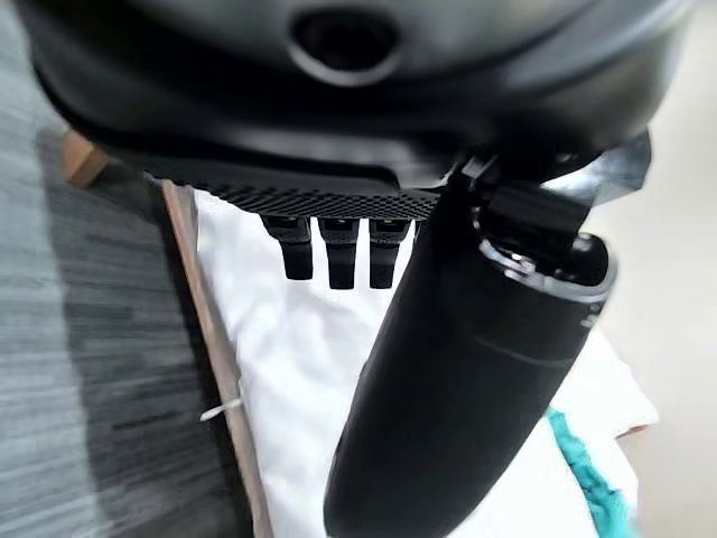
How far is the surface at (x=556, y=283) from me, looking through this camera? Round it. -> 0.07 m
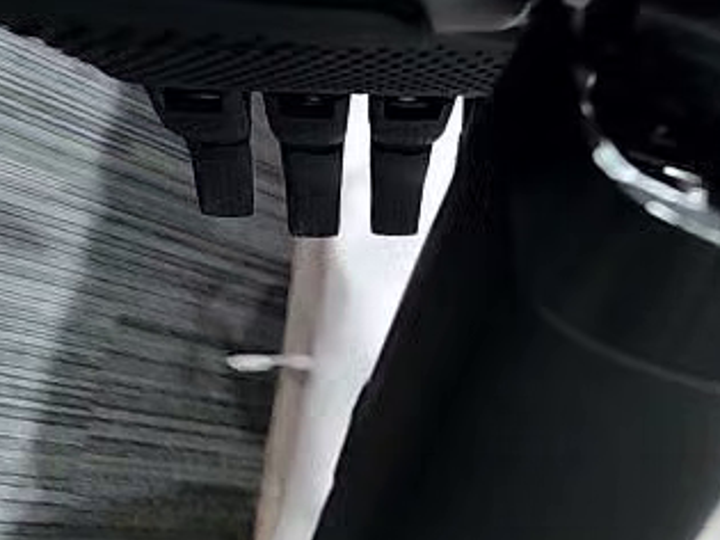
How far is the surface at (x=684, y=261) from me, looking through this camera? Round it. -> 0.06 m
